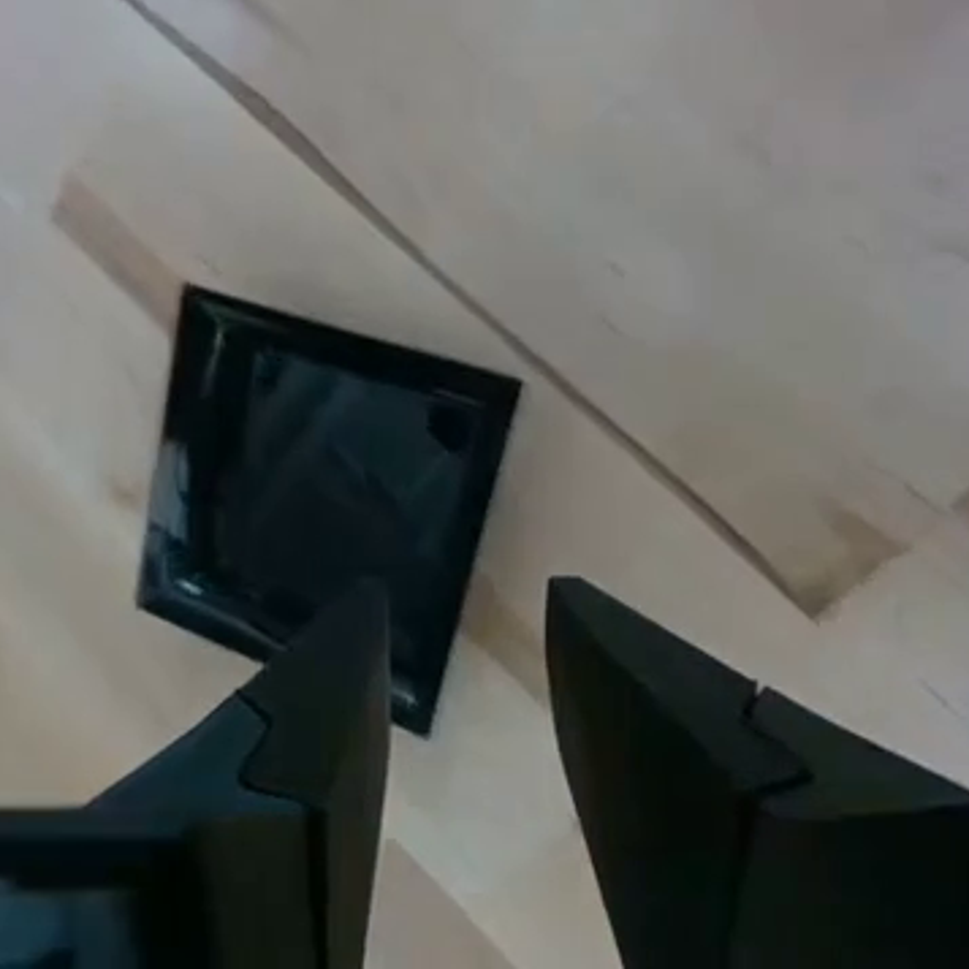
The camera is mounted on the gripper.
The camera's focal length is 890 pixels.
From the lens, the square mini plate at column 327, row 508 is about 15.9 centimetres away.
The square mini plate at column 327, row 508 is positioned to the gripper's left.
